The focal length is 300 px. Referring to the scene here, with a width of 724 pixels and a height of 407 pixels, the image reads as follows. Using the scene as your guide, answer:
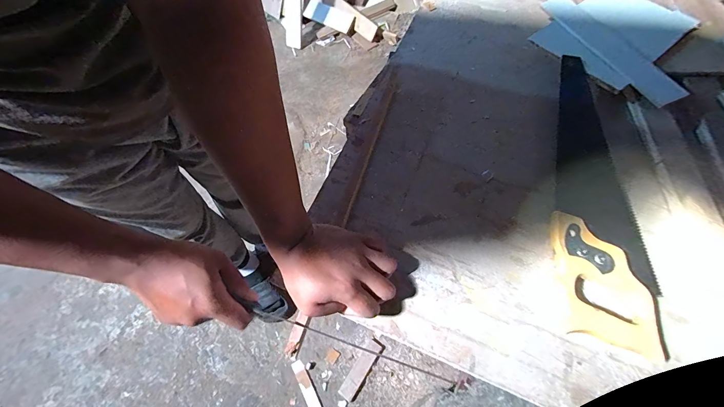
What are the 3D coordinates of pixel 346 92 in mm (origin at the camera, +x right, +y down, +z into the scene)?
(-76, -558, 1531)

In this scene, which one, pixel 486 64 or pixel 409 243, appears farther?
pixel 486 64

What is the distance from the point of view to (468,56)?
53.7cm

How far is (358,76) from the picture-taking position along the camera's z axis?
1.584 m

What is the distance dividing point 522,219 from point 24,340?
4.889 feet

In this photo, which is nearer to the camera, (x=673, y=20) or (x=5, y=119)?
(x=5, y=119)

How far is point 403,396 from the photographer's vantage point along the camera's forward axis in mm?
899

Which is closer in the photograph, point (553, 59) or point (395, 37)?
point (553, 59)

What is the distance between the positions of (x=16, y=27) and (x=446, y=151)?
0.482 m

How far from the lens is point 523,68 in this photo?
504 millimetres

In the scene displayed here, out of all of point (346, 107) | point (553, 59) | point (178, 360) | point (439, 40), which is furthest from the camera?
point (346, 107)

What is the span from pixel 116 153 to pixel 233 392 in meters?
0.799

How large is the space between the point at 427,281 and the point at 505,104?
301 millimetres

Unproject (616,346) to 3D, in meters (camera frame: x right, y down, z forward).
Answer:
(0.267, 0.150, 0.319)

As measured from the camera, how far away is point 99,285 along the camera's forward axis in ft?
3.494

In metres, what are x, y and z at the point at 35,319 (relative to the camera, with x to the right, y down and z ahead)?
(-1.085, 0.384, 1.012)

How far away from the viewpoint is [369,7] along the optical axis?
5.902ft

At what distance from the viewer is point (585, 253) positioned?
34.8 centimetres

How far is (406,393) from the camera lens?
90.2 centimetres

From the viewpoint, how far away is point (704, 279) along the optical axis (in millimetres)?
345

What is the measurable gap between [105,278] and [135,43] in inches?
10.46

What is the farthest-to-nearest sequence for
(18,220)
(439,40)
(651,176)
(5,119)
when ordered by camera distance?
1. (439,40)
2. (651,176)
3. (5,119)
4. (18,220)

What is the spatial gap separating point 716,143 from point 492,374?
0.456 metres
